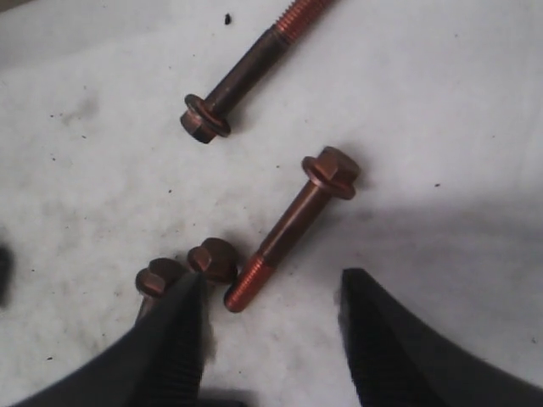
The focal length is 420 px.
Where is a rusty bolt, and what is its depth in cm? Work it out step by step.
Position in the image: (215, 258)
Edge pixels: (198, 246), (236, 275)
Size in the image = sqrt((236 - 198)^2 + (275 - 246)^2) = 48 px
True size ≈ 1.8 cm
Distance from the camera = focal length * true size / size in the image = 420 * 1.8 / 48 = 15.8 cm
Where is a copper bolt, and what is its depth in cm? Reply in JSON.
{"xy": [333, 173], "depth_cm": 13.0}
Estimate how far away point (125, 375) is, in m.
0.069
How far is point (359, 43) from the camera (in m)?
0.139
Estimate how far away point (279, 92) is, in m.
0.151
